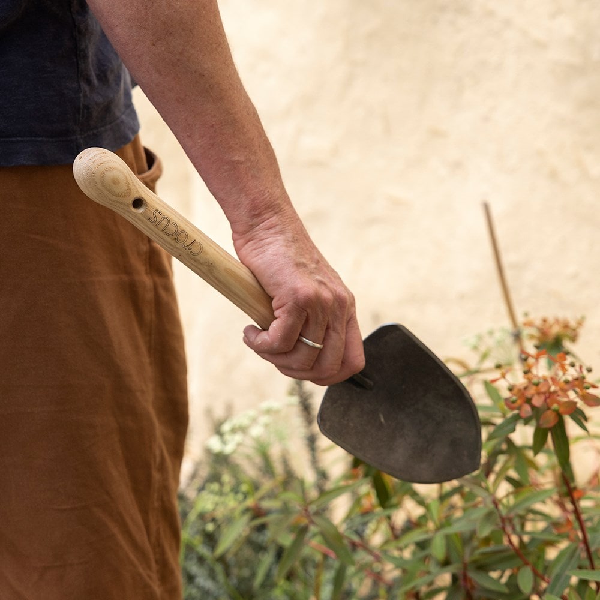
<question>I want to know how far the green leaf at pixel (291, 553) is from the camera.</question>
<answer>Looking through the camera, the green leaf at pixel (291, 553) is about 0.905 metres away.</answer>
<question>Tell me if the trowel at pixel (352, 409) is wider than 0.14 metres. (yes/no)</question>
<answer>No.</answer>
<question>dist the trowel at pixel (352, 409) to the wooden handle at pixel (170, 231)?</question>
<answer>Straight-line distance, the trowel at pixel (352, 409) to the wooden handle at pixel (170, 231): 0.196 metres.</answer>
<question>Work out how long the trowel at pixel (352, 409) is.</question>
<answer>The overall length of the trowel at pixel (352, 409) works out to 0.332 metres.</answer>
<question>what depth is the wooden handle at pixel (170, 231) at</question>
<answer>The camera is separated from the wooden handle at pixel (170, 231) by 0.651 metres.</answer>
